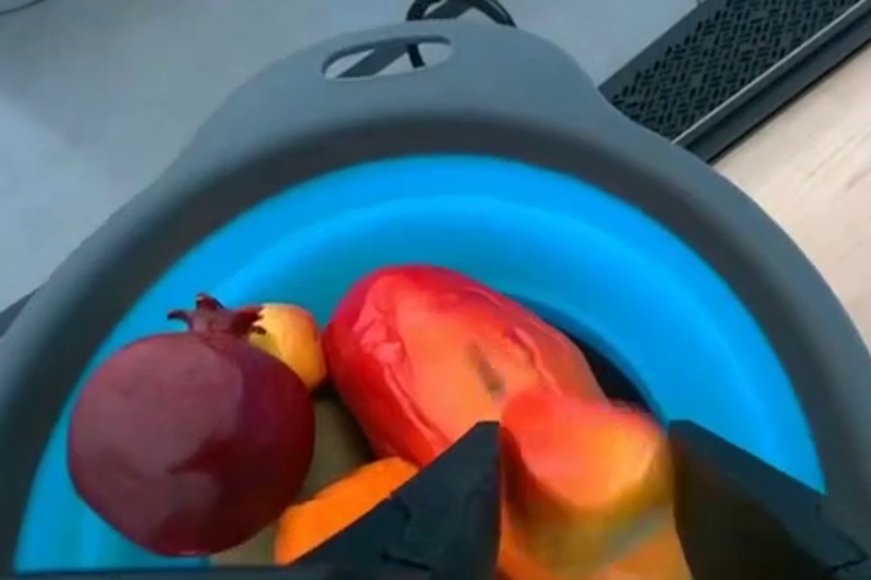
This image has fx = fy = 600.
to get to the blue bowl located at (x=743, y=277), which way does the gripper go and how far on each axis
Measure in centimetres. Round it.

right 4, up 2 and forward 2

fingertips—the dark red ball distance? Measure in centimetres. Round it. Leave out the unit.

7

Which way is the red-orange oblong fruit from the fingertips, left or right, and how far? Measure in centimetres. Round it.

left 2

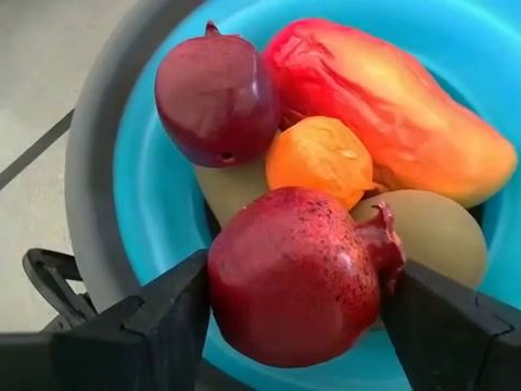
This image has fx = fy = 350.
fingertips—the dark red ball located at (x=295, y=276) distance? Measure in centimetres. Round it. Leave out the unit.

3

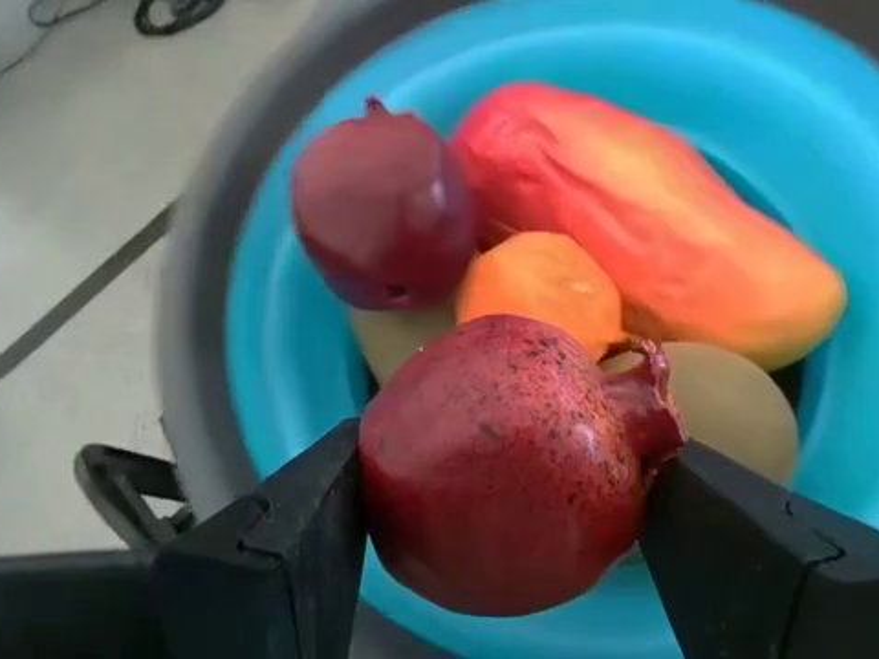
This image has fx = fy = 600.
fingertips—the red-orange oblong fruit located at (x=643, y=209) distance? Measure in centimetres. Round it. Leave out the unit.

8

